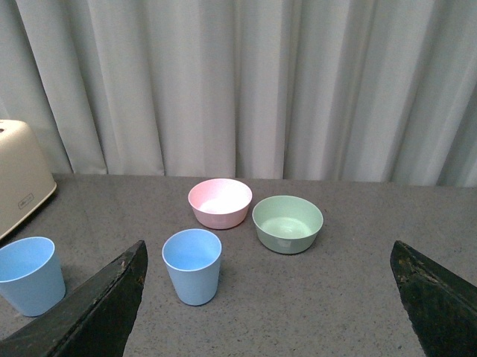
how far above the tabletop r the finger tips approx. 27.4 centimetres
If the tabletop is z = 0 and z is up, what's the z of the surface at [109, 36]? approx. 31.0 centimetres
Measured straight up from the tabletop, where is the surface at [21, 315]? approx. 0.0 centimetres
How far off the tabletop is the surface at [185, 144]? approx. 8.3 centimetres
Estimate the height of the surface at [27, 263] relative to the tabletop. approx. 5.0 centimetres
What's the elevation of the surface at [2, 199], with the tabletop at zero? approx. 7.3 centimetres
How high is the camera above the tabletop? approx. 34.3 centimetres
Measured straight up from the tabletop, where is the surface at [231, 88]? approx. 21.0 centimetres
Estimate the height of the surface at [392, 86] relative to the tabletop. approx. 22.0 centimetres
